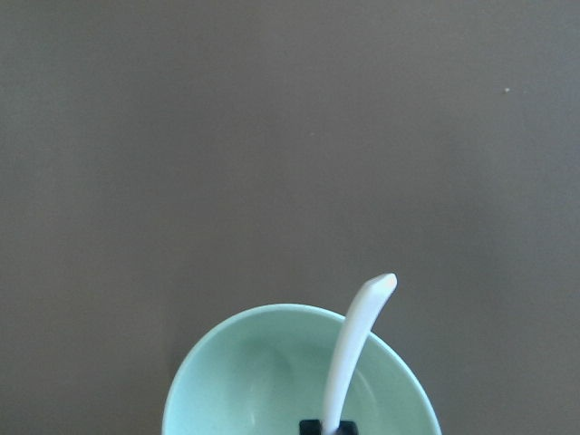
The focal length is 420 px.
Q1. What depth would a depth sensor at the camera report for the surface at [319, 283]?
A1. 0.252 meters

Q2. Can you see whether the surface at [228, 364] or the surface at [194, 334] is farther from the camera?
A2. the surface at [194, 334]

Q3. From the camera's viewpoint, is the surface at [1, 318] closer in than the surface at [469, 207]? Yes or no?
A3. no

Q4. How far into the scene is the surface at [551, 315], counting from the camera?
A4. 0.219 meters

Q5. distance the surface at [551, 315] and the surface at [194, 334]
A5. 0.206 meters

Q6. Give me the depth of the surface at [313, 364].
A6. 0.240 meters

